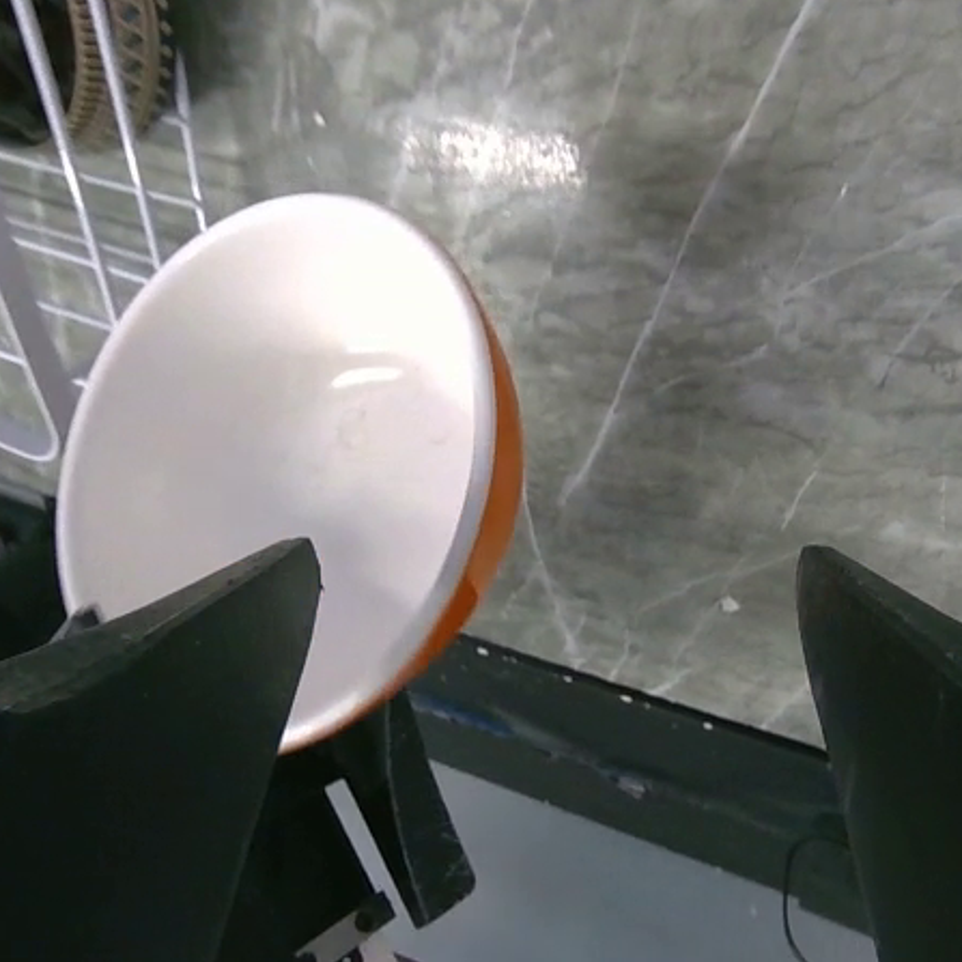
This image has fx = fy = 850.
Say how far the tool tip is from the dish rack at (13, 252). [cm] -> 19.5 cm
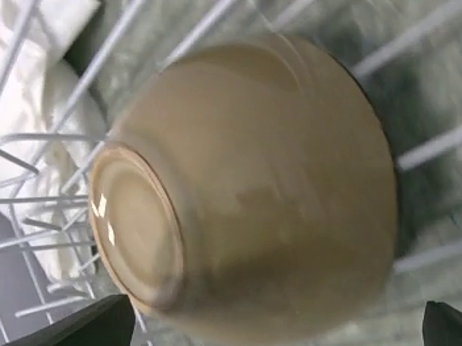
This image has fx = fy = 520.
Say how far the tool tip is from the beige bowl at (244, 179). [cm] -> 3.9 cm
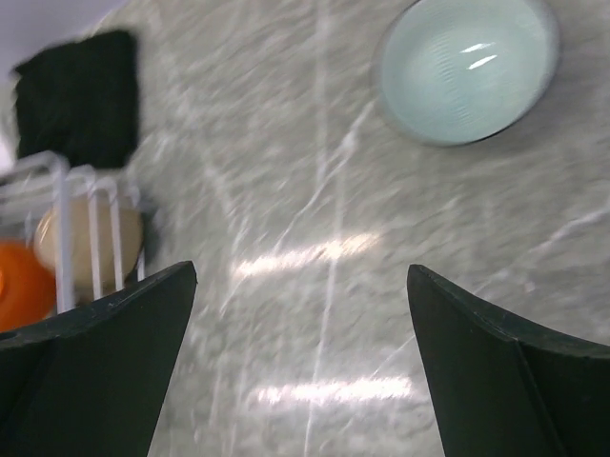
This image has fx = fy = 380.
Say how far the tool tip is from the pale teal bowl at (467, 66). [cm] -> 22.7 cm
